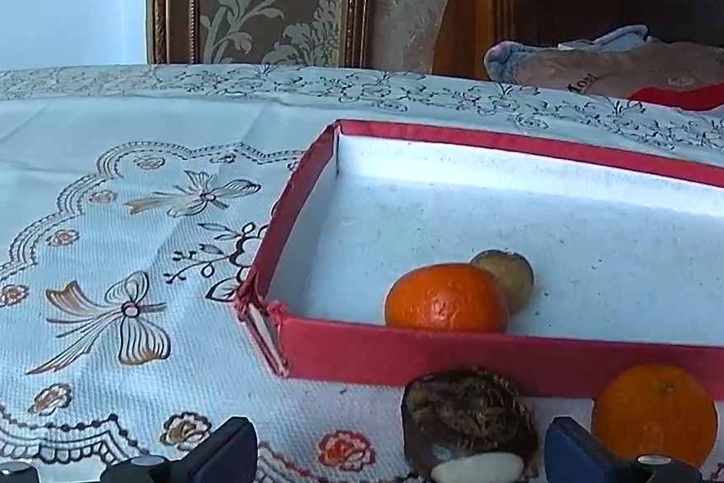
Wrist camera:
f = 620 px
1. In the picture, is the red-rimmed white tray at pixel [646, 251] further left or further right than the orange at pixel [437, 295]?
right
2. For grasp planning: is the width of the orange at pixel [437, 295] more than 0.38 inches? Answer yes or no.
yes
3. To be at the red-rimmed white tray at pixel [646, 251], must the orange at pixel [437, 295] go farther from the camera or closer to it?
farther
